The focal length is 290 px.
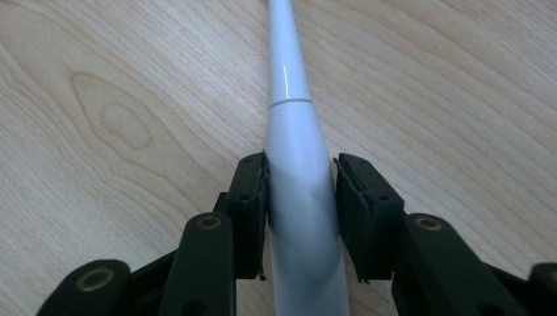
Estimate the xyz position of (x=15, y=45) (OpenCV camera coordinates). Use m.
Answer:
(-0.110, -0.047, 0.119)

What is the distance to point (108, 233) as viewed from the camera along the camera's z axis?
0.11 m

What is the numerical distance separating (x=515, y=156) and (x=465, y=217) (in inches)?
1.32

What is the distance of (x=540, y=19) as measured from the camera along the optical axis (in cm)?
12.3

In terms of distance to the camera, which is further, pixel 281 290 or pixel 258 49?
pixel 258 49

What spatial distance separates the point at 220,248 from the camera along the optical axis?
0.06 m

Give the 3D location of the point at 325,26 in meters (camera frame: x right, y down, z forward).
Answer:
(0.020, -0.056, 0.121)

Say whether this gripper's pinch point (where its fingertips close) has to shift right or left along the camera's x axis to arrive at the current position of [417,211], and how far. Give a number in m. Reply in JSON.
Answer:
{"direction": "right", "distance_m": 0.046}

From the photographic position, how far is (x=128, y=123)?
0.12m

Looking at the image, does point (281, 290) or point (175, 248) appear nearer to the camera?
point (281, 290)

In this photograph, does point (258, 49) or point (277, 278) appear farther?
point (258, 49)

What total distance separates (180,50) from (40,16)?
0.203ft

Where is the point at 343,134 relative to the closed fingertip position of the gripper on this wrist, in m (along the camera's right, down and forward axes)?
(0.018, -0.016, 0.004)

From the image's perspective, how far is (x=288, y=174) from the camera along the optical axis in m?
0.09

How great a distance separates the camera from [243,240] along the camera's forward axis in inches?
2.91

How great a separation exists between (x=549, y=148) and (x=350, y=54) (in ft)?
0.30

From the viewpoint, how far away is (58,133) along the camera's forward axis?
11.5cm

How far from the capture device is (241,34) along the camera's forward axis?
0.396 feet

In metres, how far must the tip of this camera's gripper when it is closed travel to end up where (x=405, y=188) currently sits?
0.04

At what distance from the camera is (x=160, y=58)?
119mm

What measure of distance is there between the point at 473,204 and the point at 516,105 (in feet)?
0.15

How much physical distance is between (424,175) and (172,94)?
108 mm

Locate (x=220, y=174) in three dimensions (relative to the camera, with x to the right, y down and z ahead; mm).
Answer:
(-23, 7, 114)

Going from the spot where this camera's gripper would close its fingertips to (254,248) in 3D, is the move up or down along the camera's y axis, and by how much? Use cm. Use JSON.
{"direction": "down", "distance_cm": 1.7}
